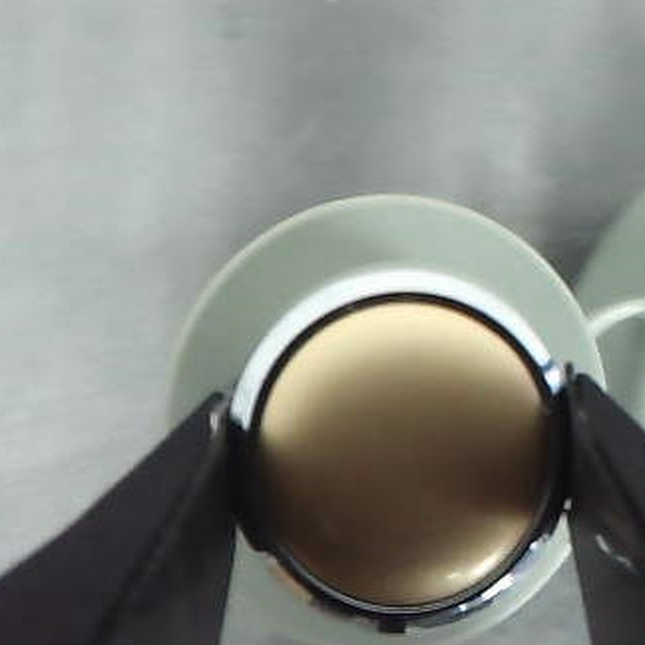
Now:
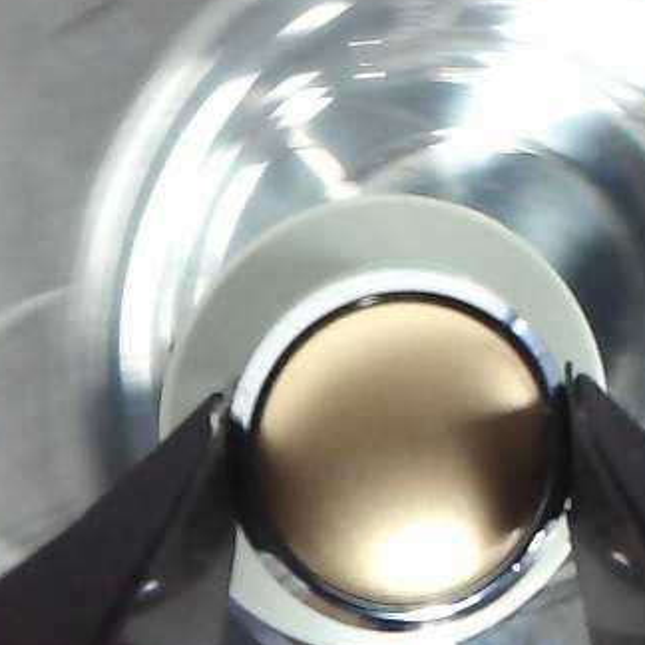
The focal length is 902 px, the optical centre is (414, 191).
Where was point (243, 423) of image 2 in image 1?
on the gripper
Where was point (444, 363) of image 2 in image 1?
moved
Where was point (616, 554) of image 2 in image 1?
on the gripper
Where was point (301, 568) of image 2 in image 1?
moved
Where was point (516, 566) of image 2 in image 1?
moved
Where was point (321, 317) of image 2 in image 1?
moved
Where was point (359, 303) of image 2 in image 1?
moved
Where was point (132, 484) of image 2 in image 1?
on the gripper
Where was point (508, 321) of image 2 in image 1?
moved
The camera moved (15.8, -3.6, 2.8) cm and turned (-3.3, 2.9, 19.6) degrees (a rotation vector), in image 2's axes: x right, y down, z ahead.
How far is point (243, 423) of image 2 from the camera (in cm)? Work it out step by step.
In image 1: it moves with the camera, so can't triangulate
Depth: about 10.5 cm
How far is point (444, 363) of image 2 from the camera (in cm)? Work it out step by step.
In image 1: it moved, so can't triangulate
Depth: about 10.5 cm
